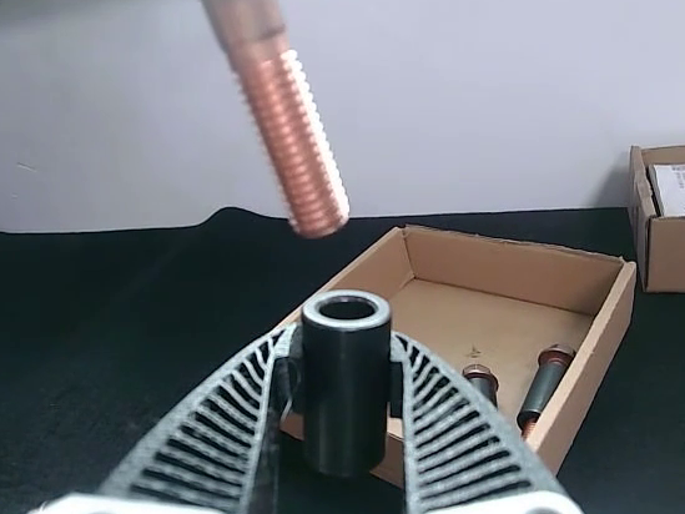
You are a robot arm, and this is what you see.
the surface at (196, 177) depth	55.6 cm
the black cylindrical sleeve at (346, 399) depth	12.2 cm
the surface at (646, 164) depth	41.1 cm
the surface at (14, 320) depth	48.7 cm
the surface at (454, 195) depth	48.3 cm
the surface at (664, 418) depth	26.3 cm
